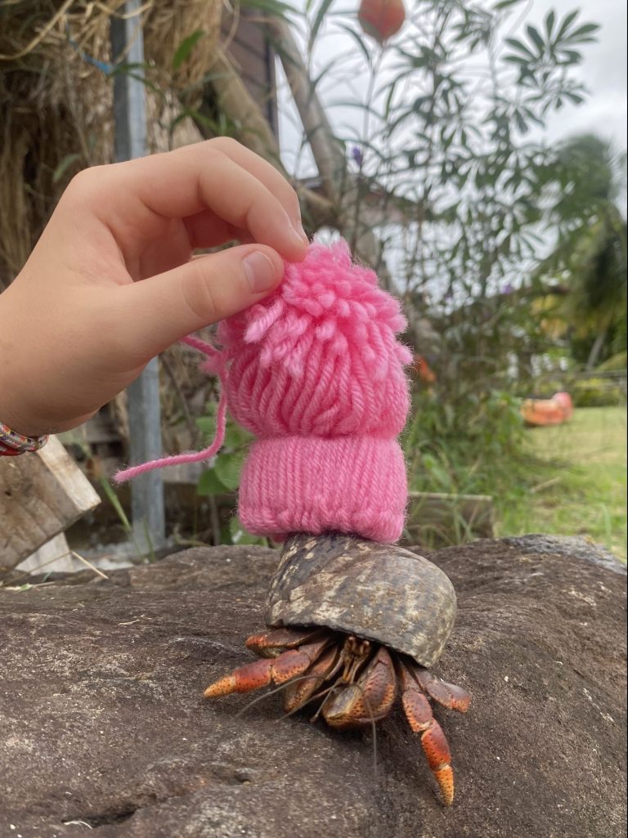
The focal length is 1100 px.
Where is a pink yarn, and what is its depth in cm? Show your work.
Pixel: (316, 402)
Endpoints: (316, 244), (316, 531)
Apparent size = 531 - 244 = 287 px
Real size ≈ 10.6 cm
Depth = focal length · real size / apparent size = 1100 · 10.6 / 287 = 40.6 cm
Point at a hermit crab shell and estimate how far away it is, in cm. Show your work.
Pixel: (363, 593)
Endpoints: (275, 571), (454, 616)
Apparent size = √((454 - 275)² + (616 - 571)²) = 185 px
Real size ≈ 6.5 cm
Depth = focal length · real size / apparent size = 1100 · 6.5 / 185 = 38.6 cm
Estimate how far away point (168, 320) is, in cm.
38.3
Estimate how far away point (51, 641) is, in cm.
42.0
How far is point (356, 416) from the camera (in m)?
0.40
